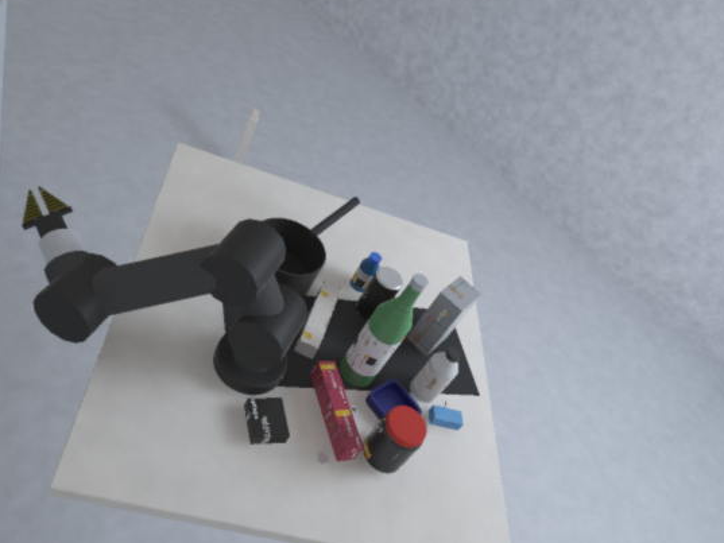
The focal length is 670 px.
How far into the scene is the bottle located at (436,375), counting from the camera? Close to 1.37 m.
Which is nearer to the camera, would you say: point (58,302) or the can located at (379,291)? I'd say point (58,302).
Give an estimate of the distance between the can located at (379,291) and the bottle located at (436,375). I get 0.22 m.
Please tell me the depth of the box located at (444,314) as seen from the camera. Somewhere near 1.44 m.
